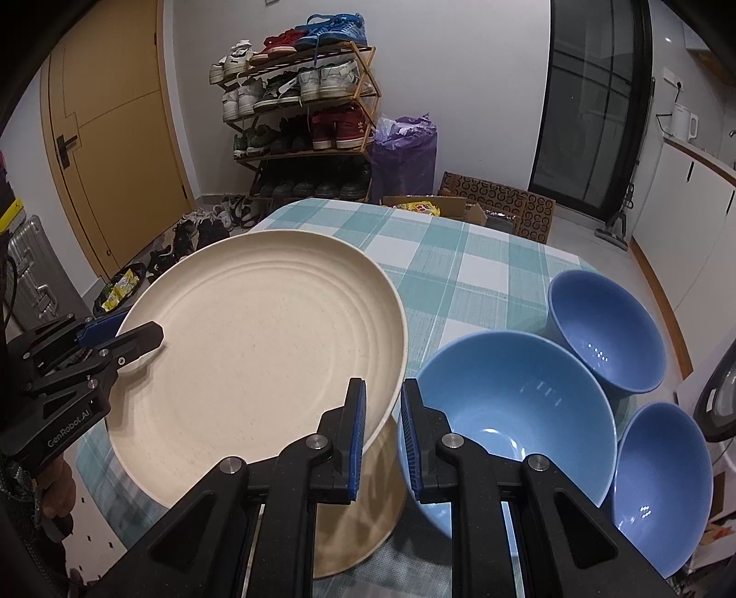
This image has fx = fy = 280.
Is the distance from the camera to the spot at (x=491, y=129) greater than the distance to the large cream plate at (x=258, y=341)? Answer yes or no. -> Yes
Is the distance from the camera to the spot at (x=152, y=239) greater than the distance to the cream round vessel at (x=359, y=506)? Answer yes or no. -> Yes
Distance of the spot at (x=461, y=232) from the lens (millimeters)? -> 479 mm or so.
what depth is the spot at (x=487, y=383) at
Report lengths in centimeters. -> 23.5 cm or so.
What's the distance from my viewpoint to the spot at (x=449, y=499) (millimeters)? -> The spot at (x=449, y=499) sits about 65 mm away.
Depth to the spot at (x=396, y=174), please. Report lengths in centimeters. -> Depth: 85.6 cm.
